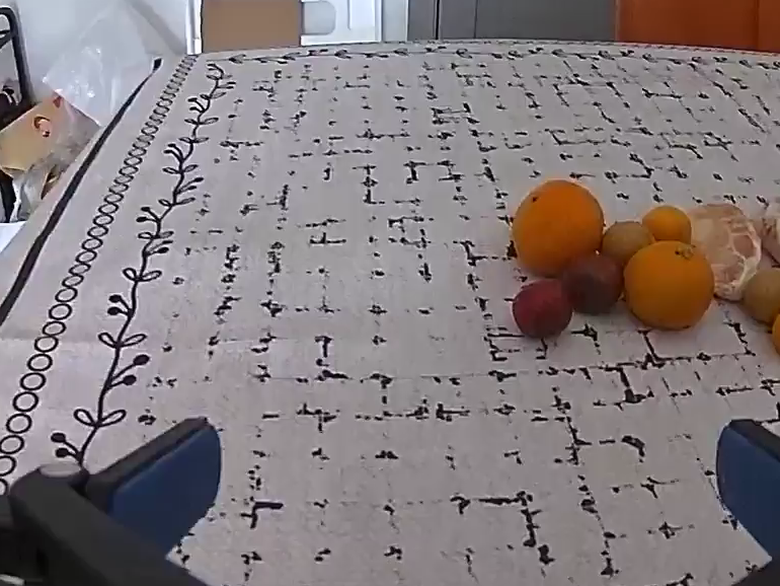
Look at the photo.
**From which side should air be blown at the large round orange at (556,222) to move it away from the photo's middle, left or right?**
left

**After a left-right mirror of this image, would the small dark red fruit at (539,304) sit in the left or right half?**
left

